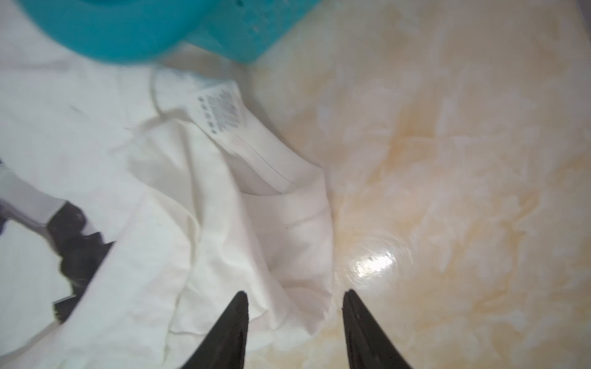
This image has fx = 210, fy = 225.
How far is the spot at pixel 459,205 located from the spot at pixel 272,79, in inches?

Somewhere around 6.2 inches.

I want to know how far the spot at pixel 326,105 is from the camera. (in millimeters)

Approximately 149 millimeters.

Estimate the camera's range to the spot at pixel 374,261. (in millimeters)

About 156 millimeters.

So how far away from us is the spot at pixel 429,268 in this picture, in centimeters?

About 15.3 centimeters.

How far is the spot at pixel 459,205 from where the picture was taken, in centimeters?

14.6 centimeters from the camera.

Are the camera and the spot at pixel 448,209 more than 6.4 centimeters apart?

Yep.

